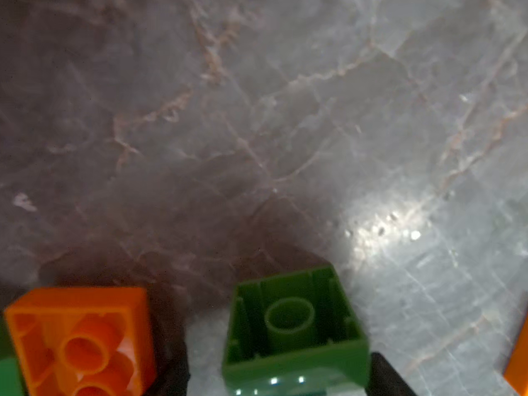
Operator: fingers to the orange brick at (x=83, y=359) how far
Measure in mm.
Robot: 57mm
